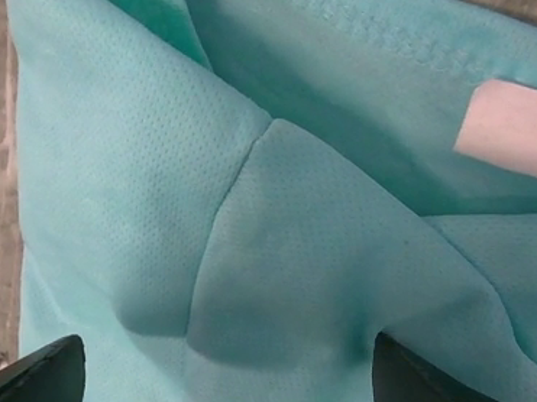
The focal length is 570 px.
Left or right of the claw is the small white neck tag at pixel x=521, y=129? From the hand's current position, the small white neck tag at pixel x=521, y=129 is to the right.
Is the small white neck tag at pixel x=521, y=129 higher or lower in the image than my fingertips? The small white neck tag at pixel x=521, y=129 is higher in the image.
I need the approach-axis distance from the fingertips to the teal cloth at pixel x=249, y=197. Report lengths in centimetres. To be level with the teal cloth at pixel x=249, y=197, the gripper must still advance 1.1 centimetres.
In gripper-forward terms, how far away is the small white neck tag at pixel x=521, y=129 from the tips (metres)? Only counting the approach direction, the small white neck tag at pixel x=521, y=129 is forward of the fingertip plane by 0.014 metres.
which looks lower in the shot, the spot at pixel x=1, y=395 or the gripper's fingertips The spot at pixel x=1, y=395 is lower in the shot.
